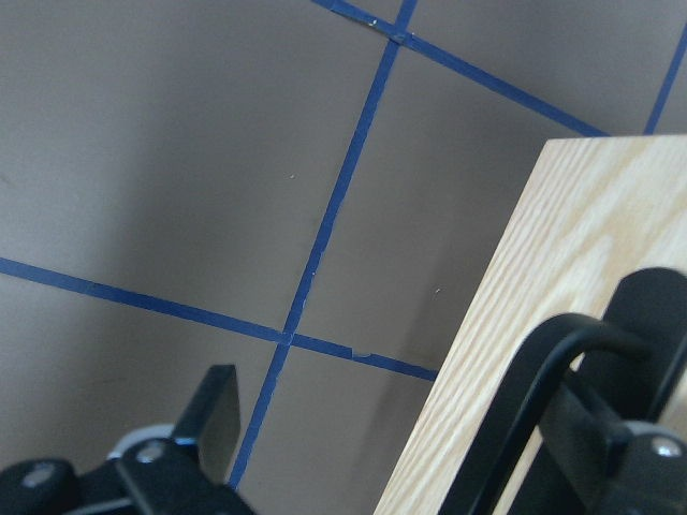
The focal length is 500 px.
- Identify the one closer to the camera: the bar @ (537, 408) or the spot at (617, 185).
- the bar @ (537, 408)
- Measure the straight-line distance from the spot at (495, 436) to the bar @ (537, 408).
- around 0.015 metres
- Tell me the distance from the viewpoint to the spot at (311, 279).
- around 0.376 metres
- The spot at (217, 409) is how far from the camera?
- around 0.121 metres
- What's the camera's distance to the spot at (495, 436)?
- around 0.140 metres
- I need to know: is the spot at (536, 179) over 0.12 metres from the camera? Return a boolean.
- true
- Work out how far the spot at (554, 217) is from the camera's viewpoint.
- around 0.238 metres
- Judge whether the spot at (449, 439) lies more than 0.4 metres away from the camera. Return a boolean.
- false
